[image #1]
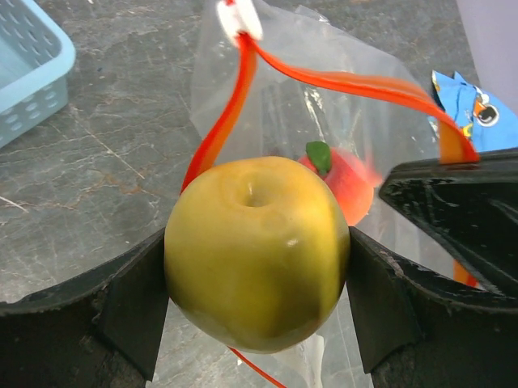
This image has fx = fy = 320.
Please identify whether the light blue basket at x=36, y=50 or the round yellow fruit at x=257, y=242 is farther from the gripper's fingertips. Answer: light blue basket
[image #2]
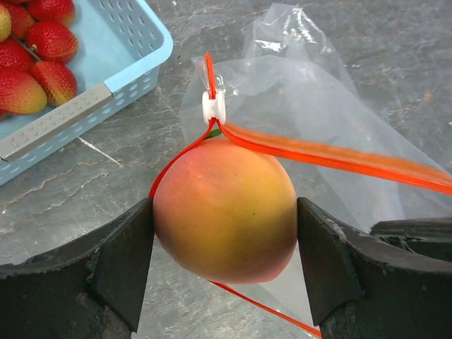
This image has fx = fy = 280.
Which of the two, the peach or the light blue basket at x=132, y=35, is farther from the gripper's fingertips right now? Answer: light blue basket
